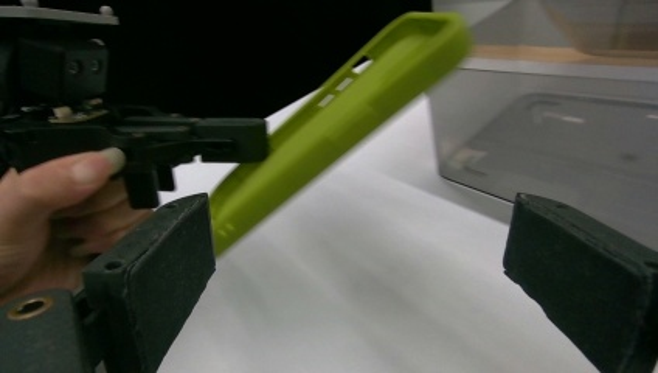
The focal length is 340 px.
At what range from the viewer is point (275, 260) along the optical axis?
262mm

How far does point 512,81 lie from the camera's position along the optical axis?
0.188 metres

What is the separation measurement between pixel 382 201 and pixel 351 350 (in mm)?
126

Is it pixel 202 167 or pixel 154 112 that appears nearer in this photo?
pixel 154 112

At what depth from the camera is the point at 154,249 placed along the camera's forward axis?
0.067 m

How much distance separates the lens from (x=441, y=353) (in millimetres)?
175

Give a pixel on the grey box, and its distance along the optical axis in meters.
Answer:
(557, 140), 0.187 meters

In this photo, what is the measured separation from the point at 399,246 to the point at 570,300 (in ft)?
0.544

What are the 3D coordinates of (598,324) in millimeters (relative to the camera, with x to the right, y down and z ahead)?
(54, 28, 67)

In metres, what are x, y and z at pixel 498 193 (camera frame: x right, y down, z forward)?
(0.123, 0.006, 0.243)

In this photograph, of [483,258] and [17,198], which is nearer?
[17,198]

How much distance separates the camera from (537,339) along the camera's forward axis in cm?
16.7

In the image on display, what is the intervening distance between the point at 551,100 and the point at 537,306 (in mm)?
110

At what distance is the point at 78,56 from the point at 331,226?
0.197 metres

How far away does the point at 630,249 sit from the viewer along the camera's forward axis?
0.215ft

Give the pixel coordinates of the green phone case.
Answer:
[334,117]

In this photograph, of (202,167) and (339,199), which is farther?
(202,167)

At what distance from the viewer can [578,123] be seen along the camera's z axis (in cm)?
17.4

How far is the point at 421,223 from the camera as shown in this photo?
0.824ft
